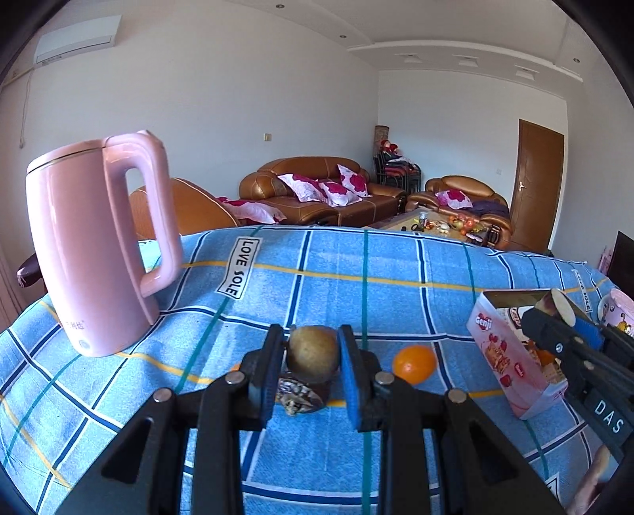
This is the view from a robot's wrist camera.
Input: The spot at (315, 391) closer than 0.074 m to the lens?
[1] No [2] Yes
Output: 1
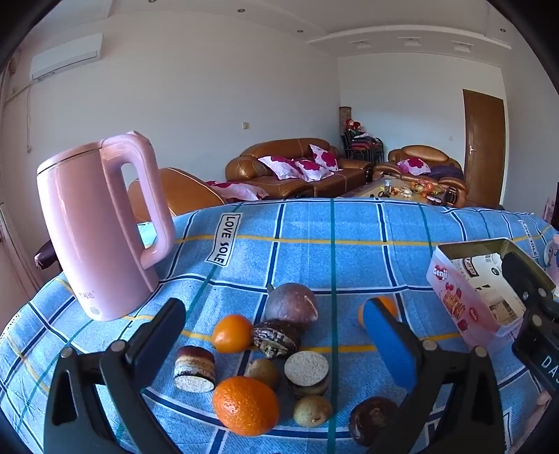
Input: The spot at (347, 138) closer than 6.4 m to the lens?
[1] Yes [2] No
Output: 1
